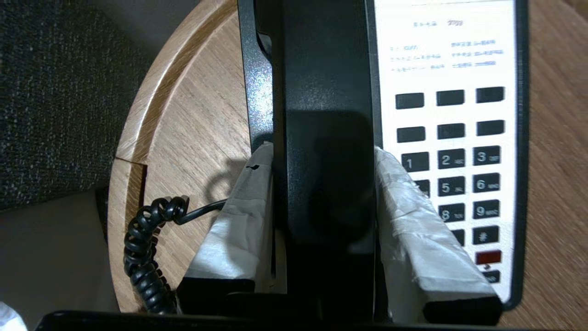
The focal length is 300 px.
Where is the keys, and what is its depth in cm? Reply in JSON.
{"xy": [460, 184], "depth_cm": 16.3}
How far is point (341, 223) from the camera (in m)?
0.093
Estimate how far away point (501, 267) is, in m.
0.172
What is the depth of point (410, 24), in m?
0.150
